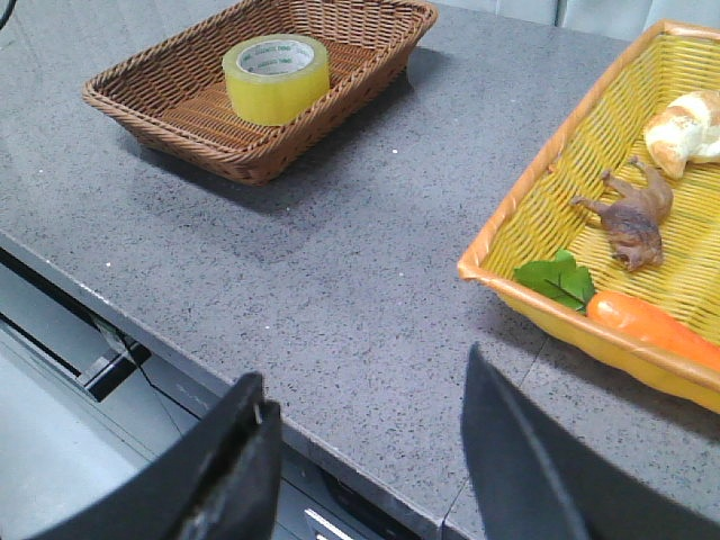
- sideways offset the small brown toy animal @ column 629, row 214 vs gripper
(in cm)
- 19.8 cm right.
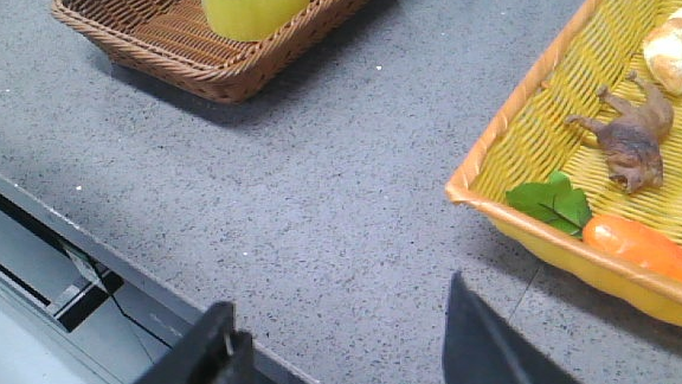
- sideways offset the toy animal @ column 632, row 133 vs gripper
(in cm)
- 20.4 cm right.
